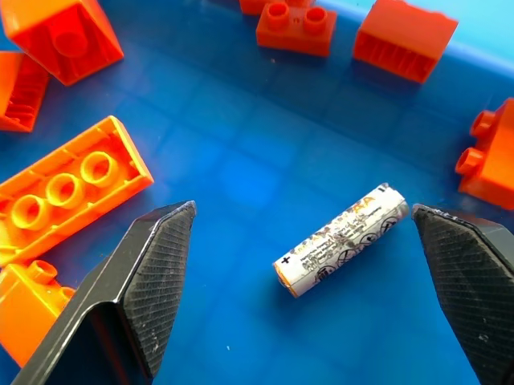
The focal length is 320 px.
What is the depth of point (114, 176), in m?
0.12
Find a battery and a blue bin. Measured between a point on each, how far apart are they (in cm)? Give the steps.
Battery: pixel (303, 266), depth ~ 10.0 cm
Blue bin: pixel (275, 138), depth ~ 12.7 cm
Difference across the image ~ 4.5 cm
Depth difference = 12.7 - 10.0 = 2.7 cm
Straight-line distance = sqrt(difference across the image**2 + depth difference**2) = sqrt(4.5**2 + 2.7**2) = 5.2 cm
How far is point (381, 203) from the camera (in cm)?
10.4
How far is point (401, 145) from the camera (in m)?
0.12
